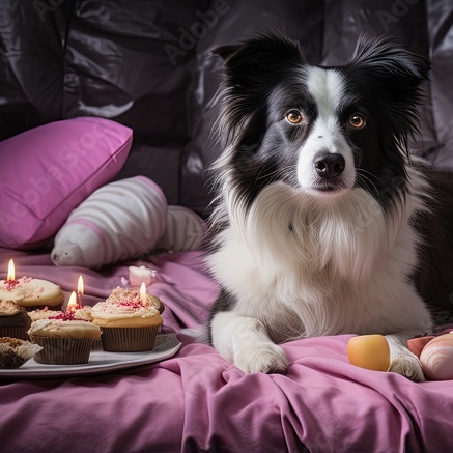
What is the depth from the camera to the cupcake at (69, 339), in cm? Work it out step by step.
Edge pixels: (28, 335), (100, 335)
Physical size across the line of sight ~ 16.3 cm
Apparent size = 100 - 28 = 72 px
Focal length ~ 830 px
Depth = focal length * physical size / apparent size = 830 * 16.3 / 72 = 187.9 cm
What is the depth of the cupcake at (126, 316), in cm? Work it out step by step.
Edge pixels: (92, 319), (162, 320)
Physical size across the line of sight ~ 17.6 cm
Apparent size = sqrt((162 - 92)**2 + (320 - 319)**2) = 70 px
Depth = focal length * physical size / apparent size = 830 * 17.6 / 70 = 208.7 cm
